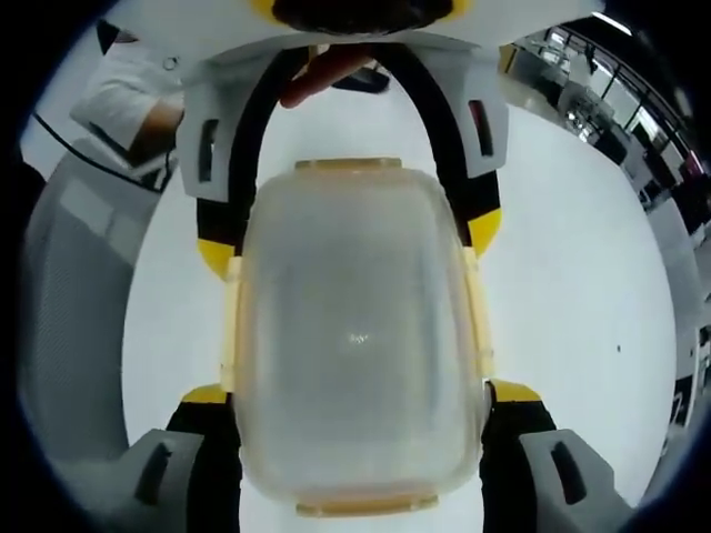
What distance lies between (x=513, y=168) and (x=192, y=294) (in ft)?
1.286

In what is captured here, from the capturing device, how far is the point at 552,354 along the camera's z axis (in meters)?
0.155

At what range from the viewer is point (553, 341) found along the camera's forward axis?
0.524ft

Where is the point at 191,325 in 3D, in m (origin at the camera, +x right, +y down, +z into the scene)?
(-0.142, 0.044, 0.159)

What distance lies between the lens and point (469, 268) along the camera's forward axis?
12.0 cm

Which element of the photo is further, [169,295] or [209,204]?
[169,295]

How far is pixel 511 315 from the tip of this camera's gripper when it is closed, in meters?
0.128

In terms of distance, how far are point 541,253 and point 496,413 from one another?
20.1cm

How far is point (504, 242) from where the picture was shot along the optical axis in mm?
195

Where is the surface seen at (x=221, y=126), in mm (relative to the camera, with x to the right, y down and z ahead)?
(-50, -54, 63)

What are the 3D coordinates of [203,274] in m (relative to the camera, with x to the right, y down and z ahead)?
(-0.137, 0.001, 0.176)

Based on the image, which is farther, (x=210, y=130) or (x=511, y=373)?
(x=511, y=373)

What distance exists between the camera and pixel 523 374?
15.0cm

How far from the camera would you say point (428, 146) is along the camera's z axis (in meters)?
0.241

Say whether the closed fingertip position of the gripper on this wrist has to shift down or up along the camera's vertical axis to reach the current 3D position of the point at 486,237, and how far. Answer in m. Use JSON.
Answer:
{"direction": "up", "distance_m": 0.076}

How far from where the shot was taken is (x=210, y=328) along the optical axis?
0.160 metres

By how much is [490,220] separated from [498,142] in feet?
0.146

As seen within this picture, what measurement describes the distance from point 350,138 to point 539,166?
11.20 inches

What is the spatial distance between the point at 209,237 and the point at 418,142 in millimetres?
245

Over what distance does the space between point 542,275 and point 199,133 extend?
0.915 ft

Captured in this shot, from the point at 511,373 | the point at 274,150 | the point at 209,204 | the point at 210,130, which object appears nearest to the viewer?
the point at 210,130

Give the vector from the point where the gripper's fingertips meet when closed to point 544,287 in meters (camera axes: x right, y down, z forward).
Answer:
(0.173, -0.042, 0.052)

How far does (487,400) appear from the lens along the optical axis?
8.2cm

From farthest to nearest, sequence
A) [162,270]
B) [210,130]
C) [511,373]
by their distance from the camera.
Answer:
[162,270] > [511,373] > [210,130]

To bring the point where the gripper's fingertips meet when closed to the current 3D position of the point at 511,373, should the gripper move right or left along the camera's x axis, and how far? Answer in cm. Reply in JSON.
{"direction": "right", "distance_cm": 11.4}

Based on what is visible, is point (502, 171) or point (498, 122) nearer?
point (498, 122)

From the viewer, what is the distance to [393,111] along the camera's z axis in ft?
0.883
